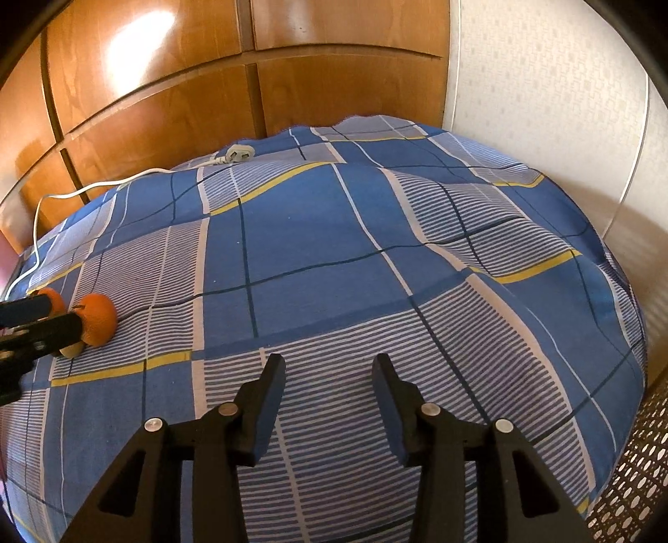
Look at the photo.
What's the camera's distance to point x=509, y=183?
Its depth is about 262 millimeters.
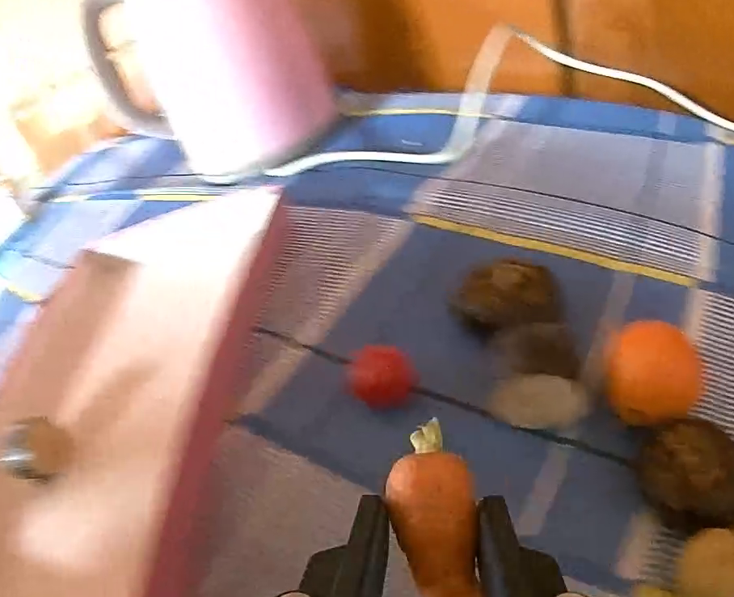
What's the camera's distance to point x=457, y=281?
Its depth is about 252 millimeters.
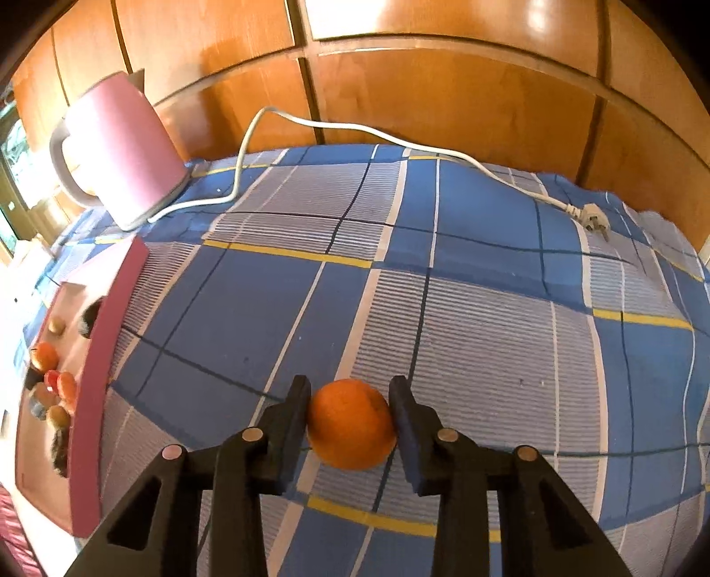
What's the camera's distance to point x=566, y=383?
Its depth is about 124 millimeters.
